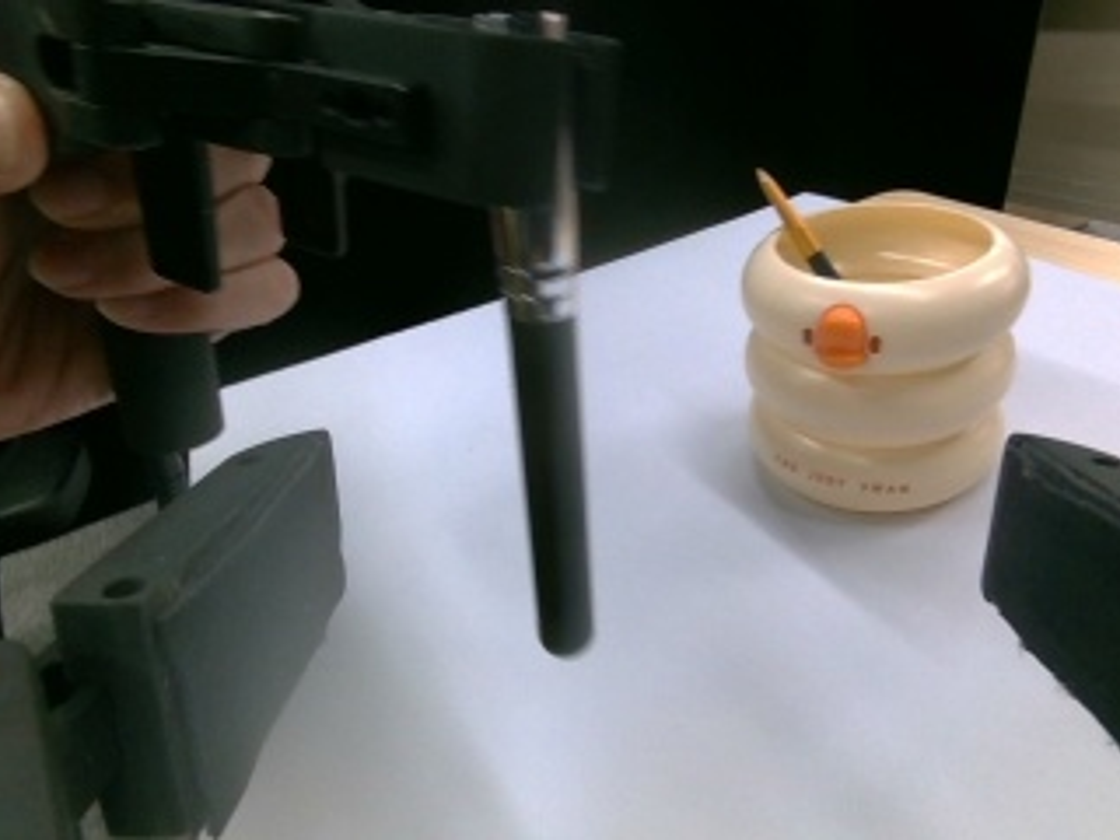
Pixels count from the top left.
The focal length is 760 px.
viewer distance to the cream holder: 255 millimetres
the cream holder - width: 97 millimetres
